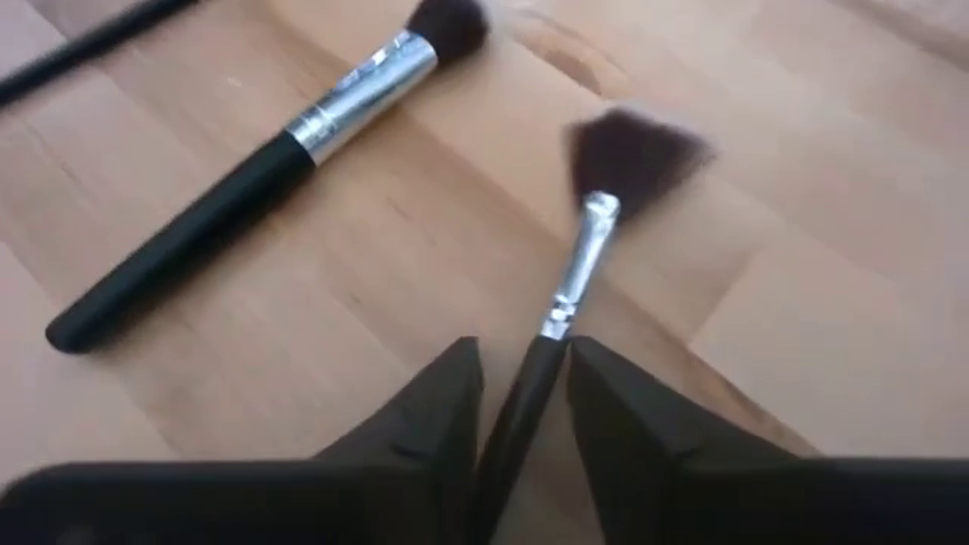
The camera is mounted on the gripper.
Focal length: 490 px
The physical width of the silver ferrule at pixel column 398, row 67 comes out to 1.1cm.
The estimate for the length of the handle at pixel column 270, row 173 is 5.6cm.
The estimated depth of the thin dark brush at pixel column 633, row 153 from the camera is 10.3cm.
